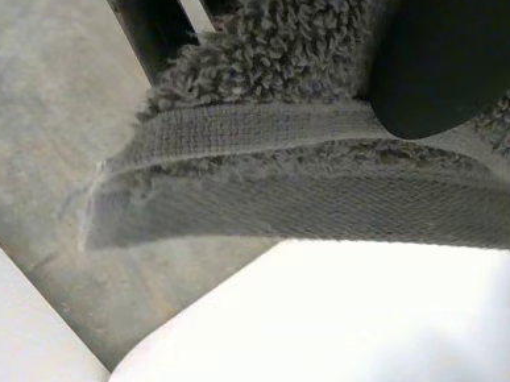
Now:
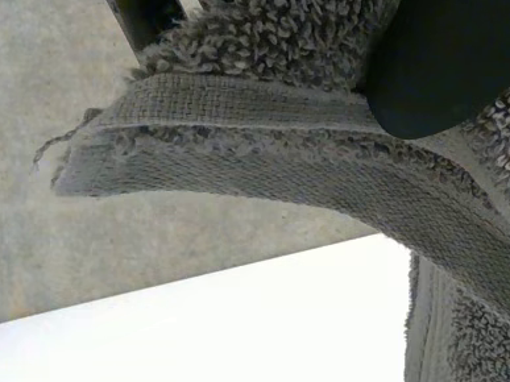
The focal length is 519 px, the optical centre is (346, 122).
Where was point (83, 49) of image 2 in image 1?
[113, 34]
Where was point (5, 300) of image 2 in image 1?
[150, 307]
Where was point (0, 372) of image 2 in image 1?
[177, 362]
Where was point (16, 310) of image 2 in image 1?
[164, 312]
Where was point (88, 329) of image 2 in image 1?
[239, 298]
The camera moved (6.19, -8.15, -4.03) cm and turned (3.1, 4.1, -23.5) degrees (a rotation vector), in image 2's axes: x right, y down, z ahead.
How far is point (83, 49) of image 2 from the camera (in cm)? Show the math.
Same point in image 1: (113, 34)
Lens distortion: small
With the camera's turn undone = (113, 34) rotated by (-3.1, -4.1, 23.5) degrees = (122, -35)
Disparity in y = -35 - 49 = -84 px
Pixels from centre = -35 - 122 = -157 px
Depth = (focal length × move down - pixels from centre × move ahead) / disparity = (519 × (-8.15) - (-157) × (-4.03)) / (-84) = (-4229.85 - 632.71) / (-84) = -4862.56 / (-84) = 57.9 cm
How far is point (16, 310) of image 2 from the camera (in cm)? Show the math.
Same point in image 1: (164, 312)
Lens distortion: small
With the camera's turn undone = (164, 312) rotated by (-3.1, -4.1, 23.5) degrees = (48, 249)
Disparity in y = 249 - 310 = -61 px
Pixels from centre = 249 - 122 = 127 px
Depth = (focal length × move down - pixels from centre × move ahead) / disparity = (519 × (-8.15) - 127 × (-4.03)) / (-61) = (-4229.85 - (-511.81)) / (-61) = -3718.04 / (-61) = 61.0 cm
